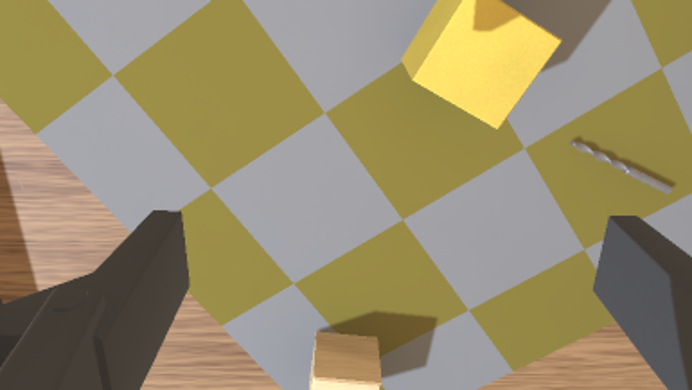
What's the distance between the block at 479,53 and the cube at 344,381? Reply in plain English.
The distance separating the block at 479,53 and the cube at 344,381 is roughly 14.6 cm.
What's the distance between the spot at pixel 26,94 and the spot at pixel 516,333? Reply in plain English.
The distance separating the spot at pixel 26,94 and the spot at pixel 516,333 is roughly 23.7 cm.
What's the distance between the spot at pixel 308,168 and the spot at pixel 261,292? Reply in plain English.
The distance separating the spot at pixel 308,168 and the spot at pixel 261,292 is roughly 6.6 cm.
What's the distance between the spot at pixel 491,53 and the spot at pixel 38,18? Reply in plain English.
The distance separating the spot at pixel 491,53 and the spot at pixel 38,18 is roughly 16.2 cm.
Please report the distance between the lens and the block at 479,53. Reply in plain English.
Looking through the camera, the block at 479,53 is about 15.8 cm away.
